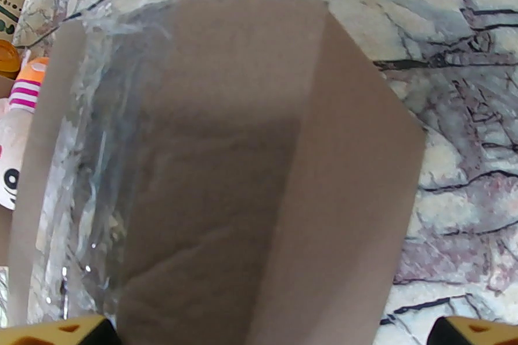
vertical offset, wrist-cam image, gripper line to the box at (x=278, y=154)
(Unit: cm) up 3.7cm
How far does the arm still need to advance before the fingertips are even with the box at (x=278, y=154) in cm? 1.6cm
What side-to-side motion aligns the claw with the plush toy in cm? left 26.8cm
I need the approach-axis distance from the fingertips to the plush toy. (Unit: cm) 19.5cm
